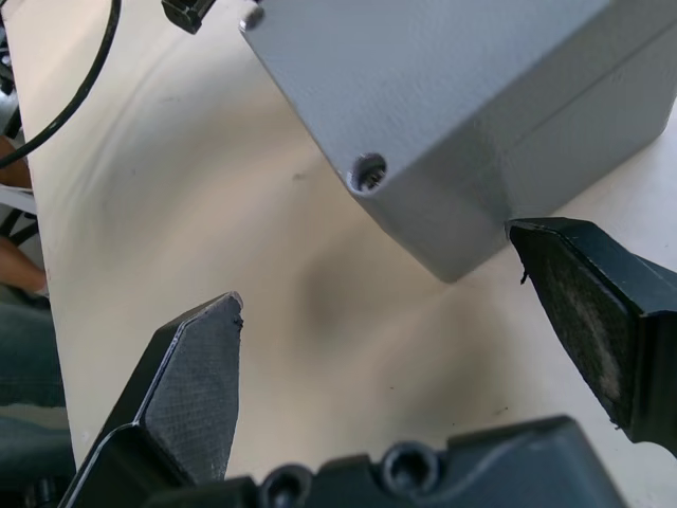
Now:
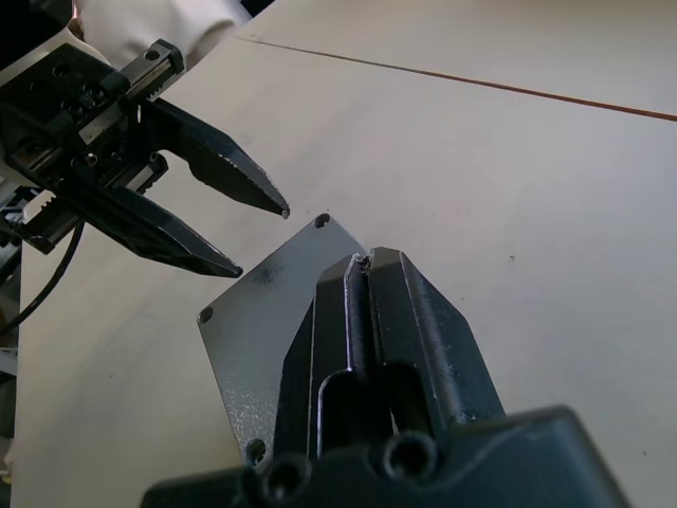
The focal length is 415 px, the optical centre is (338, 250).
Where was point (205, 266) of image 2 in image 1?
moved
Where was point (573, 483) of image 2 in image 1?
on the gripper
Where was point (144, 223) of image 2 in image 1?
moved
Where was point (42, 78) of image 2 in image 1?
out of view
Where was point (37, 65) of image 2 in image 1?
out of view
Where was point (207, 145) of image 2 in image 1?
out of view
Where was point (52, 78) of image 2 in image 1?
out of view
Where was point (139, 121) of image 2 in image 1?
out of view
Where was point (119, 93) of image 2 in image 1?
out of view
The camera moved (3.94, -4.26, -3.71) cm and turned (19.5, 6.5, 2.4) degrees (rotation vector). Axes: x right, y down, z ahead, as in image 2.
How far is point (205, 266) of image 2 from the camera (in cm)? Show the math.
Same point in image 1: it moved, so can't triangulate
Estimated depth ≈ 14.5 cm
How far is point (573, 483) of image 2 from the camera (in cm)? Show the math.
Same point in image 1: it moves with the camera, so can't triangulate
Estimated depth ≈ 4.2 cm
